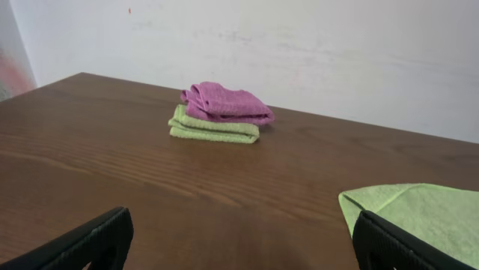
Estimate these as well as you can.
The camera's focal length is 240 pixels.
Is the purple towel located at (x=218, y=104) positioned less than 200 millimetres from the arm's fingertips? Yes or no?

No

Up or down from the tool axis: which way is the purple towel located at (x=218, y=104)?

down

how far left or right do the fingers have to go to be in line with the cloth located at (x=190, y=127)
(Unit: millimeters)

92 left

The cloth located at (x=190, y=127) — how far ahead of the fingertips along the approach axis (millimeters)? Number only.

327

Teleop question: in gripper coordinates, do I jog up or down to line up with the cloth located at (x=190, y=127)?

down

